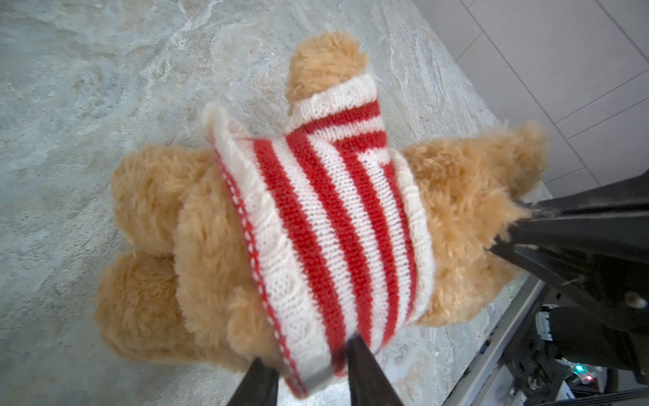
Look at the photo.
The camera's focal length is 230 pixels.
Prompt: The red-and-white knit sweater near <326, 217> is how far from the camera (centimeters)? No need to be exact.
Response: about 8 centimeters

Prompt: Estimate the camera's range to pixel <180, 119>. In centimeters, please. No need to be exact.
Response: about 24 centimeters

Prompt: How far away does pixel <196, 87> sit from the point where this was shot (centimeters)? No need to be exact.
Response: about 26 centimeters

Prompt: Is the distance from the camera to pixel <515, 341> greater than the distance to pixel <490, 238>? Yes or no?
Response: yes

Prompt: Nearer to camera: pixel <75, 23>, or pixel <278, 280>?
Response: pixel <278, 280>

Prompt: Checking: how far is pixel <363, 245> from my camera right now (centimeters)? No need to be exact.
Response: about 8 centimeters

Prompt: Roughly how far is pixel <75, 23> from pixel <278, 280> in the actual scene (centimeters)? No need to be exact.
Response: about 36 centimeters

